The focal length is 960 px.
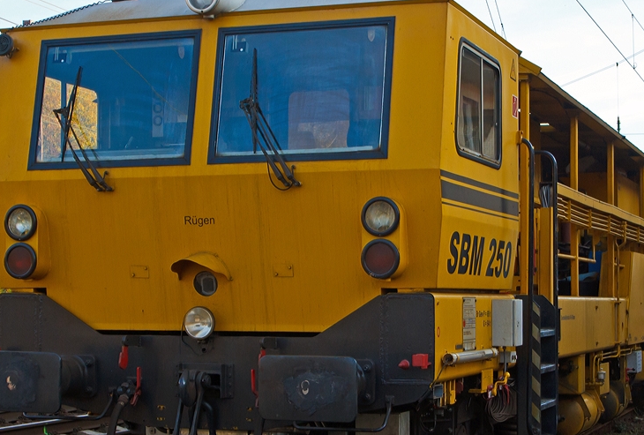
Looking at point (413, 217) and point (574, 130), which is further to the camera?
point (574, 130)

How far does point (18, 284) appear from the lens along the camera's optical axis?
6197 millimetres

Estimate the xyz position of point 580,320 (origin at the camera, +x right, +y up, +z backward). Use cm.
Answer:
(221, -88, -819)

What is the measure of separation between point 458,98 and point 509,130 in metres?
0.98

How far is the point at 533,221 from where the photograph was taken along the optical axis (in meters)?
6.87

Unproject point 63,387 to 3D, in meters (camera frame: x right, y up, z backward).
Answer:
(-1.52, -1.01, -5.74)

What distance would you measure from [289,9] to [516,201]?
84.5 inches

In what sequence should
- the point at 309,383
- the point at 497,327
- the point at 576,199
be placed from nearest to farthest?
the point at 309,383
the point at 497,327
the point at 576,199

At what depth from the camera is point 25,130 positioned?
618cm

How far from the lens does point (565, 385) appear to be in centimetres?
823

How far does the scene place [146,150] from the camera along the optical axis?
234 inches

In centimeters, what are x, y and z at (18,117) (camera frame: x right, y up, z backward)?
(-193, 64, -621)

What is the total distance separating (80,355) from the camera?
6.03 metres

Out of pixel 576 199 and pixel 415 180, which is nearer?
pixel 415 180

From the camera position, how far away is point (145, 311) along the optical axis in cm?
604

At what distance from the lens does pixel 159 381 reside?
5849 mm

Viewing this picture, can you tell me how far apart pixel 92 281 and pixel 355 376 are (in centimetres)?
192

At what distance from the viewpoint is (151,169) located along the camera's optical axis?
586 cm

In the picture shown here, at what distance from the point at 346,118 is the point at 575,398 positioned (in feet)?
13.4

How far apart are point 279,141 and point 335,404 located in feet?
5.10

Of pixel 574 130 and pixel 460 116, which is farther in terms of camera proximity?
pixel 574 130

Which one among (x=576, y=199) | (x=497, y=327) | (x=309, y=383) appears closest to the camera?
(x=309, y=383)

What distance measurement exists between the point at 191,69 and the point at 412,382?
2.30m
